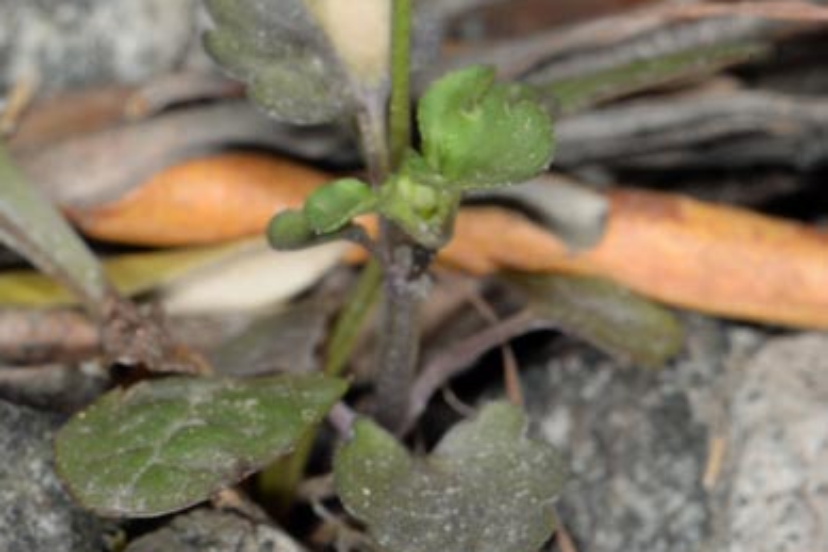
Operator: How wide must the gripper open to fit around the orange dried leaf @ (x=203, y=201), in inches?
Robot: 0.2 inches.
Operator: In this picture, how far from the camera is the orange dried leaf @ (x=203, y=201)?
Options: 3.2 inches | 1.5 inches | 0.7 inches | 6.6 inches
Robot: 6.6 inches
